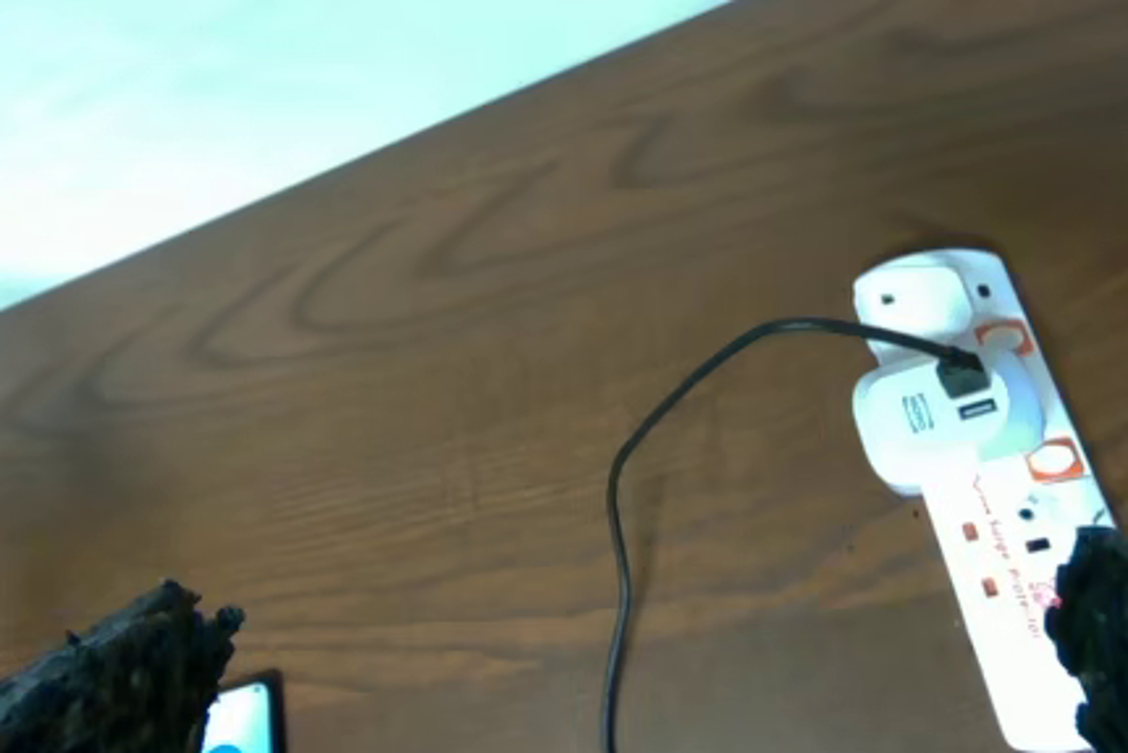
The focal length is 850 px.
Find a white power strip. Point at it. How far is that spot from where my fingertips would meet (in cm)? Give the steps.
Where the fingertips would meet: pixel (598, 634), depth ≈ 9.5 cm
White power strip: pixel (995, 468), depth ≈ 34.7 cm
Forward = object depth - fingertip depth = 34.7 - 9.5 = 25.2 cm
Right of the fingertips ≈ 16.2 cm
Down from the fingertips ≈ 2.5 cm
Straight-line distance = √(forward² + right² + down²) = √(25.2² + 16.2² + 2.5²) = 30.1 cm
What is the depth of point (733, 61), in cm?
50.0
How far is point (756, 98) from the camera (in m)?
0.485
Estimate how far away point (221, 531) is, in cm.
53.1
